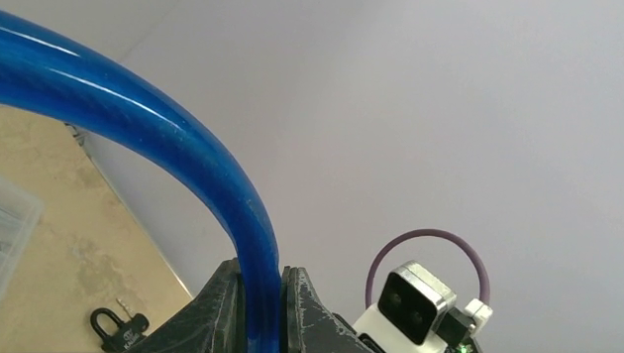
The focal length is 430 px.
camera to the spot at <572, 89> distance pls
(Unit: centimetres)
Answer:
61.8 centimetres.
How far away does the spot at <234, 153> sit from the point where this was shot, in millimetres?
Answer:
742 millimetres.
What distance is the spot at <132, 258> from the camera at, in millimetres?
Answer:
678 millimetres.
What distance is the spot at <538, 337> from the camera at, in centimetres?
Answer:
68.3 centimetres.
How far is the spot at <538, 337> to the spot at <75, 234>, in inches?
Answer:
28.9 inches.
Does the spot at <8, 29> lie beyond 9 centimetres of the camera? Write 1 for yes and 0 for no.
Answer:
0
